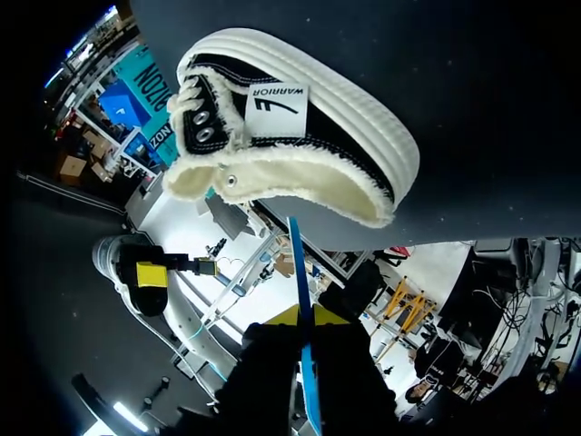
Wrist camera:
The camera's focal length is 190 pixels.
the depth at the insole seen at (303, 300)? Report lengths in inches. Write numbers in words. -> four inches
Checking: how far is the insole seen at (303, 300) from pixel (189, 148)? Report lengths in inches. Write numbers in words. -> four inches
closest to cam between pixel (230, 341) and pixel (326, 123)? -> pixel (326, 123)
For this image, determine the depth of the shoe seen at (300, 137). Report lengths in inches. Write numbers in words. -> four inches
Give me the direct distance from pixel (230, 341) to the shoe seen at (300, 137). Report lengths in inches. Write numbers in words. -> one hundred nineteen inches
